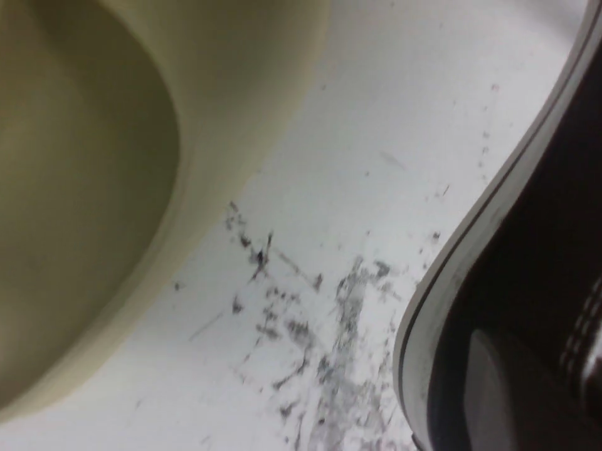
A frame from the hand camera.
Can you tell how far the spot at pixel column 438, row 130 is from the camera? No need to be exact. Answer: 11 inches
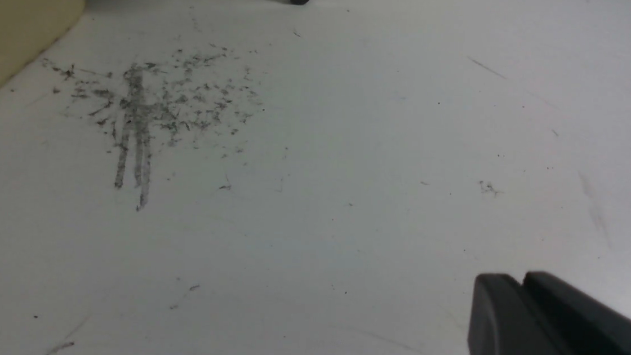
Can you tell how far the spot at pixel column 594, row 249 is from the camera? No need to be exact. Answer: 12 inches
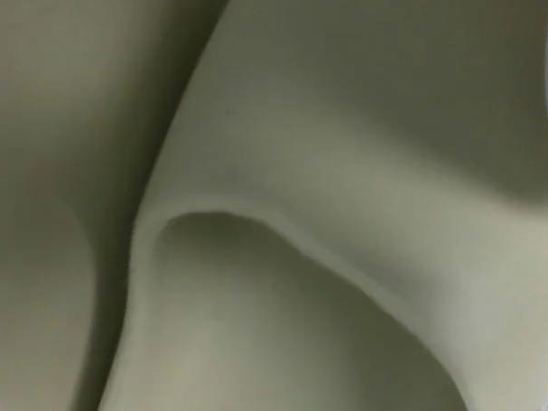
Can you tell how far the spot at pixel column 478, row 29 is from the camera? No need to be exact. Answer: 6 inches
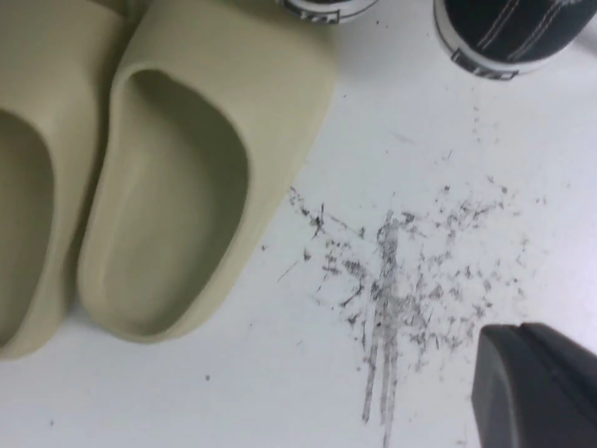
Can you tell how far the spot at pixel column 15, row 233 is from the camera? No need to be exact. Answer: 13 inches
